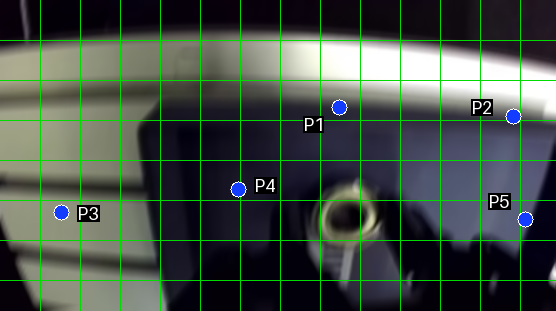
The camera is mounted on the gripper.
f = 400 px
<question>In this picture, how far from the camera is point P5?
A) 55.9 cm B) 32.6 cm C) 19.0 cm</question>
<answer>C) 19.0 cm</answer>
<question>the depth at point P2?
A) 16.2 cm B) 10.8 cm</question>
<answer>A) 16.2 cm</answer>
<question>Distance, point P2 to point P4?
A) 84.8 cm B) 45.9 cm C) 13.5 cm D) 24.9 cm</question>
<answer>C) 13.5 cm</answer>
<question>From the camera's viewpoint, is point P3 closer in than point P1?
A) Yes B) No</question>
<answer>B) No</answer>
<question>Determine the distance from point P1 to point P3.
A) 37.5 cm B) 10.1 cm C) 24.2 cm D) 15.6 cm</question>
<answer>D) 15.6 cm</answer>
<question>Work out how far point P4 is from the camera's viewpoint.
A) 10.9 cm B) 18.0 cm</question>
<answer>B) 18.0 cm</answer>
